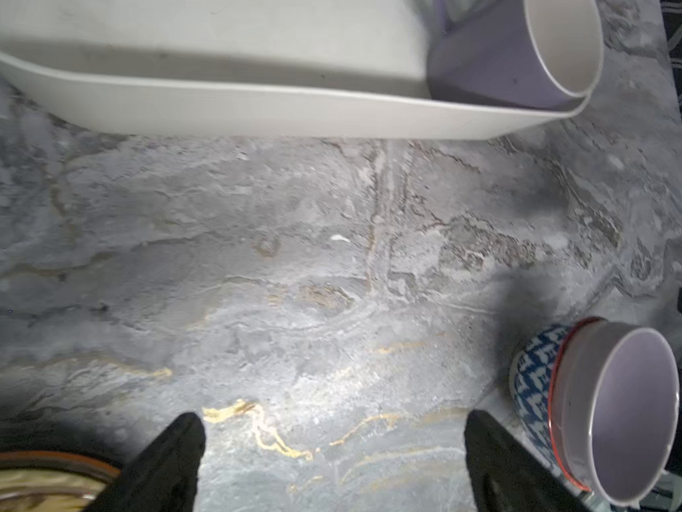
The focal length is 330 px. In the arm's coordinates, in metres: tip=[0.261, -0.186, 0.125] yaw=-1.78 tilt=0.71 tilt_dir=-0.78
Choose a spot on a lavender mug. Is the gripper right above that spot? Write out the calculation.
Lavender mug: pixel (521, 53)
Going straight down, the gripper lands at: (250, 355)
Error right in the image ≈ 0.139 m
Error up in the image ≈ 0.167 m
Image right, in the arm's axes = (cos(yaw), sin(yaw)) = (cos(-1.78), sin(-1.78)) = (-0.208, -0.978)
Image up, in the arm's axes = (-sin(yaw), cos(yaw)) = (0.978, -0.208)
Move = error right × image right + error up × image up = 0.139 × (-0.208, -0.978) + 0.167 × (0.978, -0.208) = (0.134, -0.171) m
Goal = tip + move = (0.261, -0.186) + (0.134, -0.171) = (0.395, -0.357) m
Distance to move = √(0.134² + (-0.171)²) = 0.217 m
Lined up (within 0.02 m)? 0.217 ≥ 0.02, so no
